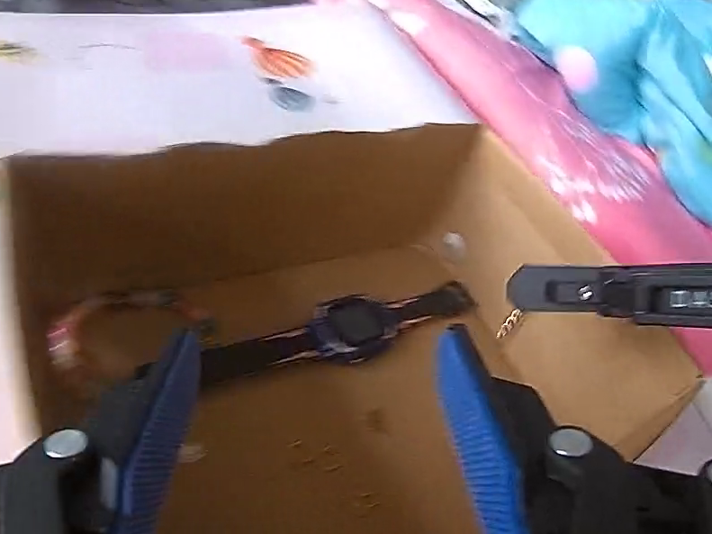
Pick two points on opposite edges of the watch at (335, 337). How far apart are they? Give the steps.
True size: about 3.8 cm
Edges: (330, 300), (340, 363)
Size in pixels = sqrt((340 - 330)^2 + (363 - 300)^2) = 64 px
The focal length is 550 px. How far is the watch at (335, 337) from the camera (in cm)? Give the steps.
Depth = focal length * true size / size in pixels = 550 * 3.8 / 64 = 32.7 cm
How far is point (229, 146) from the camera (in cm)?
27.6
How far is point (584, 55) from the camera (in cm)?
59.9
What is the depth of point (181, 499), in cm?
22.9
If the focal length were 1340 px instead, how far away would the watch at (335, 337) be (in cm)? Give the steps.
Depth = focal length * true size / size in pixels = 1340 * 3.8 / 64 = 79.6 cm
